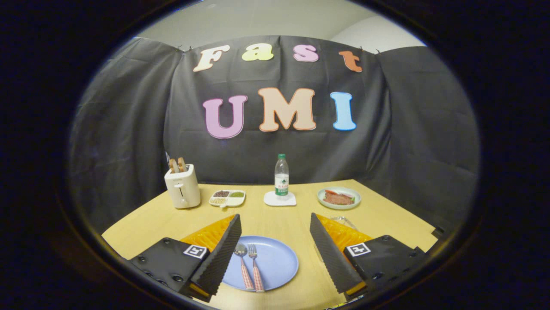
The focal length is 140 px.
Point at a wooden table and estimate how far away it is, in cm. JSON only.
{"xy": [275, 220], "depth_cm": 45.5}
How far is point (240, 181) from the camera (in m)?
0.88
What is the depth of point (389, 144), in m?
0.84
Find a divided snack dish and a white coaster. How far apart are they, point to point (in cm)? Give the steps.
Divided snack dish: pixel (226, 198), depth ≈ 58.4 cm
White coaster: pixel (279, 200), depth ≈ 59.5 cm
Offset across the image ≈ 23.9 cm
Depth offset = 59.5 - 58.4 = 1.1 cm
Straight-line distance = √(offset across the image² + depth offset²) = √(23.9² + 1.1²) = 23.9 cm
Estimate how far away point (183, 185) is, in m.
0.46
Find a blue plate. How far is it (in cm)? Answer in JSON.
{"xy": [279, 262], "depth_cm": 24.8}
